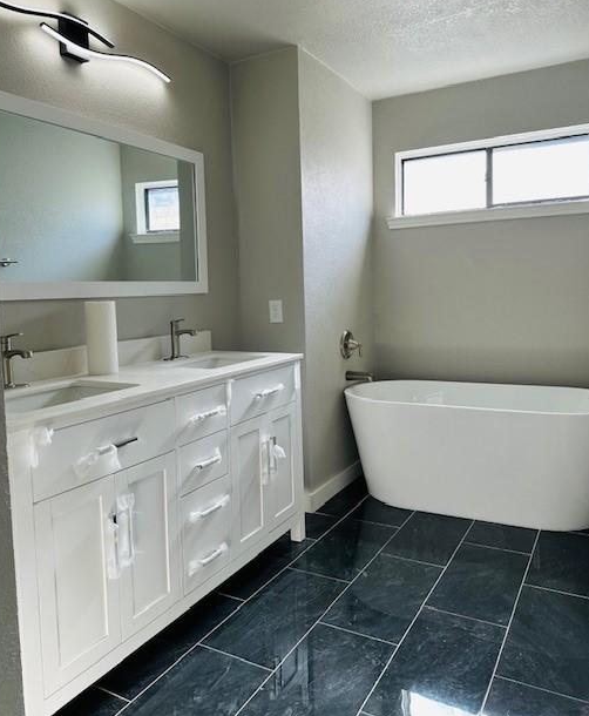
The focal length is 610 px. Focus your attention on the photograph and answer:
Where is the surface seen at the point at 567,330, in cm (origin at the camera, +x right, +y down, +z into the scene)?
(153, -15, 341)

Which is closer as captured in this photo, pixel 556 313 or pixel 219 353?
pixel 219 353

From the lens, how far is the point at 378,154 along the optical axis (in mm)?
3833

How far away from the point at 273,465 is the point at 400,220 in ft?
6.42

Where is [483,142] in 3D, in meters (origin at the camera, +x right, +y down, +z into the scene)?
(1.11, -1.26, 3.57)

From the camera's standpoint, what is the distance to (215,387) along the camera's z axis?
213 cm

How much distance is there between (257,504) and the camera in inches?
95.6

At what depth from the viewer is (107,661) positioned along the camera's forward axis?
1.70 metres

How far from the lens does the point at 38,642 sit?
1482 mm

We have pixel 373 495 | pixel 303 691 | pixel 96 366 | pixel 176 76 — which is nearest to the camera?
pixel 303 691

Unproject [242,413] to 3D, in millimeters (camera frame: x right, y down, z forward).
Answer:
(-199, 213, 2312)

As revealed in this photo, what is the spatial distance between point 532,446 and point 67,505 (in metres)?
2.07

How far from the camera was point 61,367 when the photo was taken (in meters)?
2.20

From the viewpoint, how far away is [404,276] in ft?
12.6

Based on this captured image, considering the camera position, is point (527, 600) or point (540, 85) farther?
point (540, 85)

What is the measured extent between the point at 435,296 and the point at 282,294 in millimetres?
1136

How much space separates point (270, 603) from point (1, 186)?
68.4 inches

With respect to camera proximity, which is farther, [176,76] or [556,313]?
[556,313]

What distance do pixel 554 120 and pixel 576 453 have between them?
1843 millimetres

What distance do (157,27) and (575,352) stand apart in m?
2.69

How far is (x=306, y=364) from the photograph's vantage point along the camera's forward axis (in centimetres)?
308

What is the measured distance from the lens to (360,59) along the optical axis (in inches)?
122

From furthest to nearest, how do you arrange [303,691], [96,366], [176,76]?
1. [176,76]
2. [96,366]
3. [303,691]
